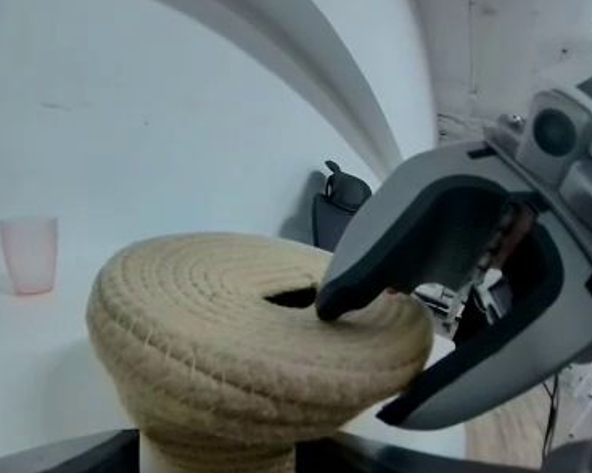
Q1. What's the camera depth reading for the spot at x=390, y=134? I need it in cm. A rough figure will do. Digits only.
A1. 151

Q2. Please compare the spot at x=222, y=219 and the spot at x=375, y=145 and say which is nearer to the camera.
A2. spot at x=222, y=219

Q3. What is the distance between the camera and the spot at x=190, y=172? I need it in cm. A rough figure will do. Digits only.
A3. 56

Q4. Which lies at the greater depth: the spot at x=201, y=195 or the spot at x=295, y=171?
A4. spot at x=295, y=171

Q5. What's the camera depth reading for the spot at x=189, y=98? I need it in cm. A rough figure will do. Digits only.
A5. 52

